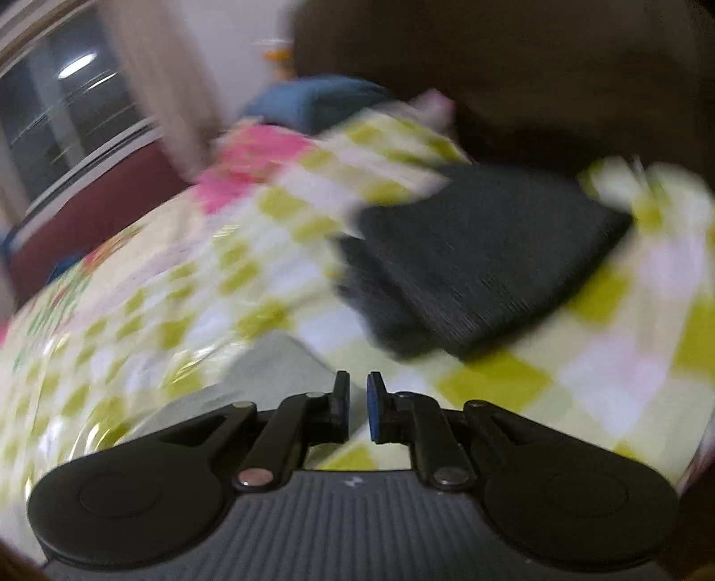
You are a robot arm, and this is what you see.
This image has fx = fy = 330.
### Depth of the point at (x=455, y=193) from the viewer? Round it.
31 centimetres

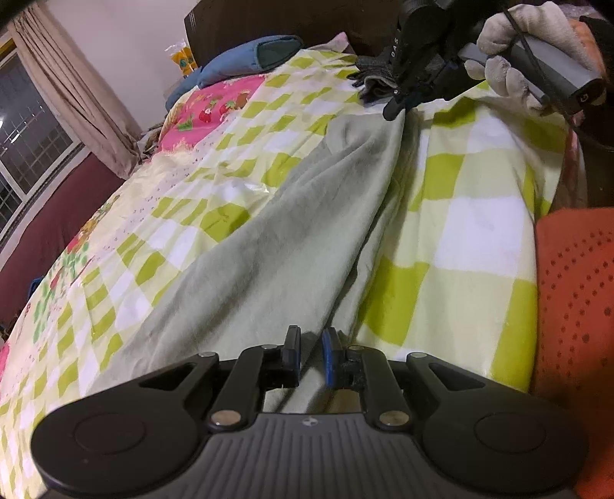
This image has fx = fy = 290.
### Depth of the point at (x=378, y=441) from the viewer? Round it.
5 centimetres

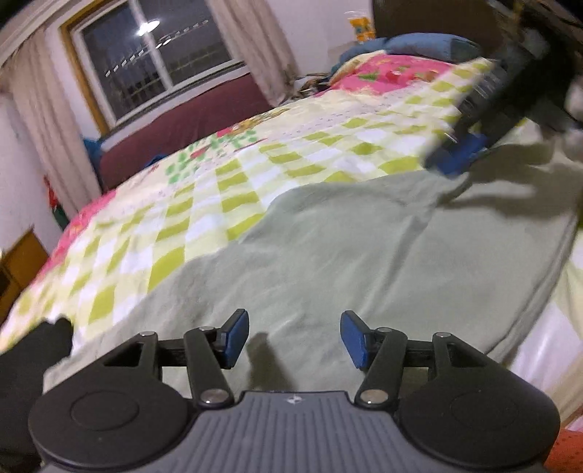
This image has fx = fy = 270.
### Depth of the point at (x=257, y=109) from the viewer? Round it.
198 centimetres

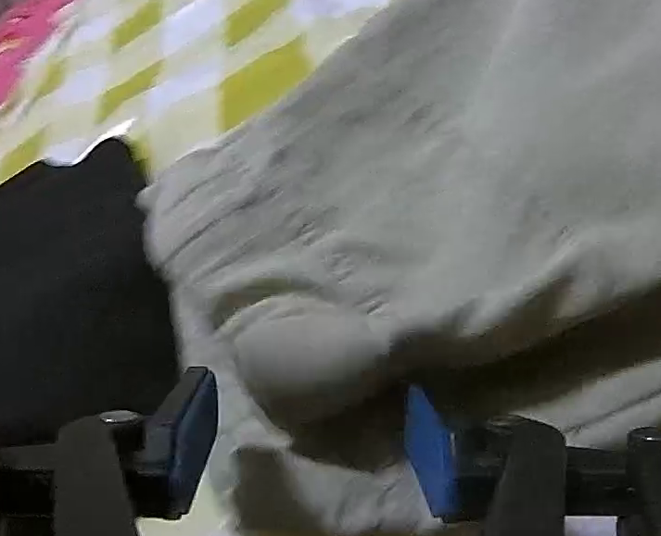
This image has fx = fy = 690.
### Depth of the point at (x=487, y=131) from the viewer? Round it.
19 centimetres

